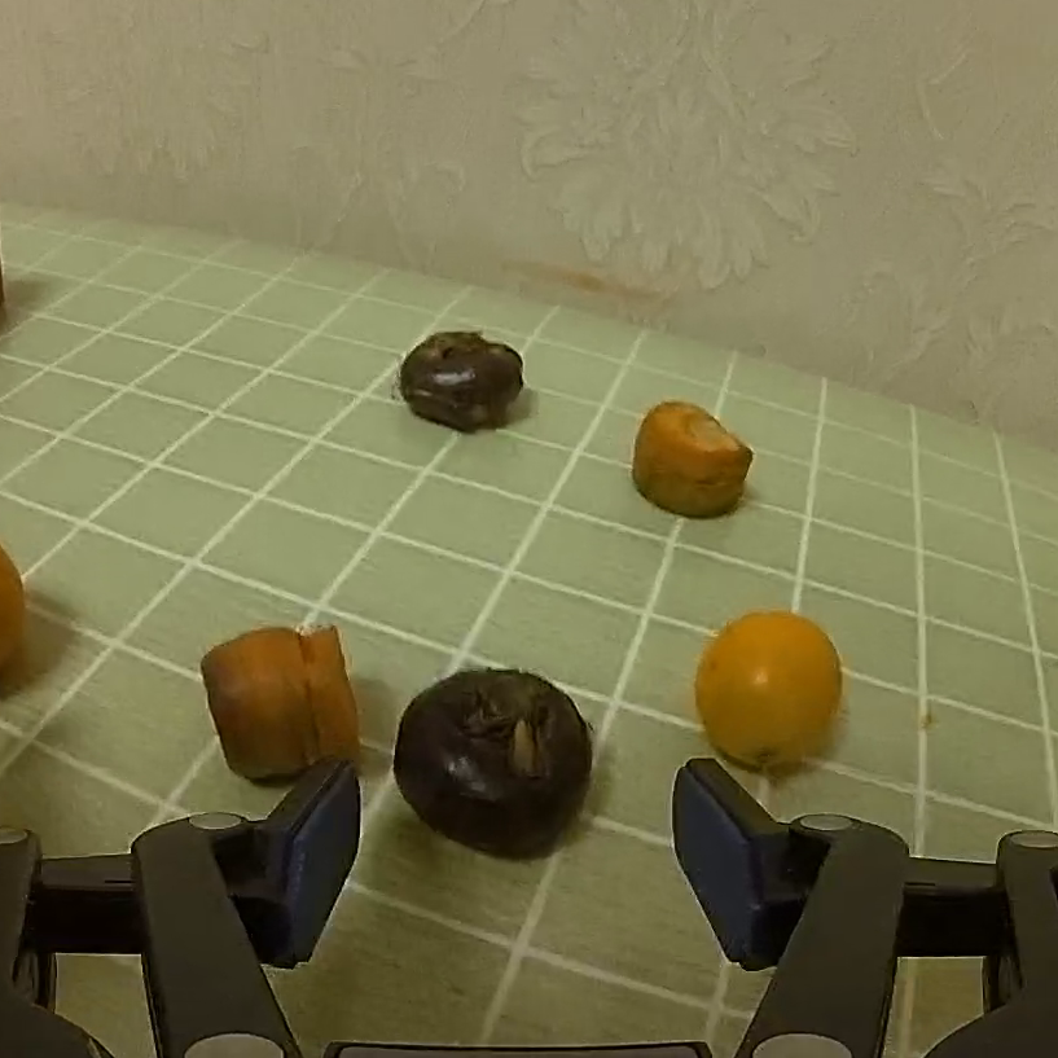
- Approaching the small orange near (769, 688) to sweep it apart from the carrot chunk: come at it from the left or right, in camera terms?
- Left.
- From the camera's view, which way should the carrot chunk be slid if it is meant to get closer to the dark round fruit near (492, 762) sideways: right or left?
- Right.
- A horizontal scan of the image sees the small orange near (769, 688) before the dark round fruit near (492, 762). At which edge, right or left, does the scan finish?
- Left.
